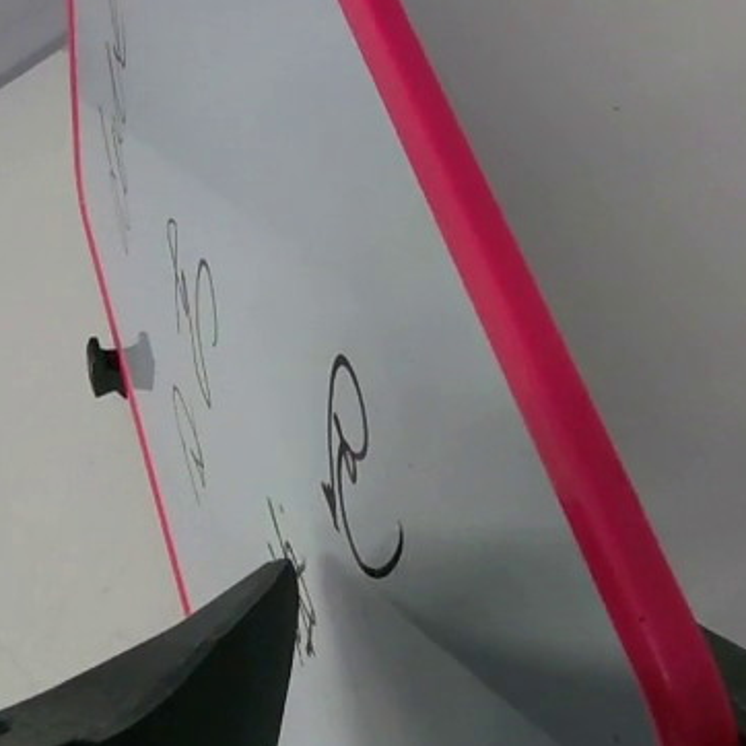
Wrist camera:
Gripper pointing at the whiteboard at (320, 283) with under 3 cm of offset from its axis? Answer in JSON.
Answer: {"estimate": false}
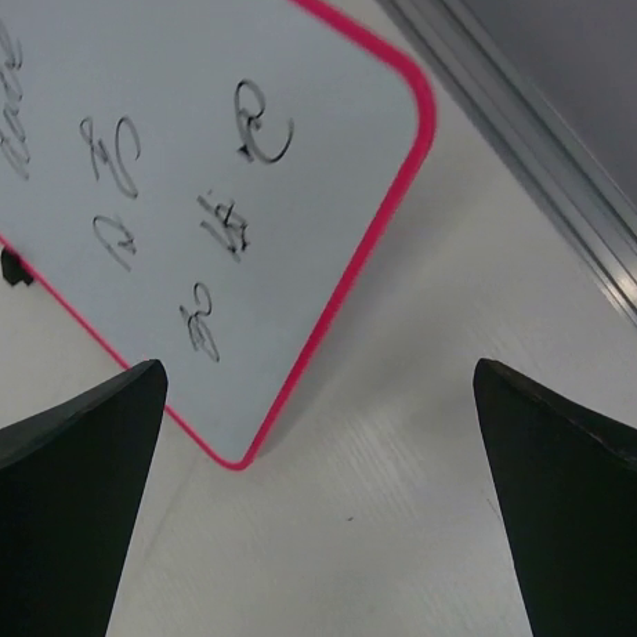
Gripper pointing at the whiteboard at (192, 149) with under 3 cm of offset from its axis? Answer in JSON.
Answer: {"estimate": false}
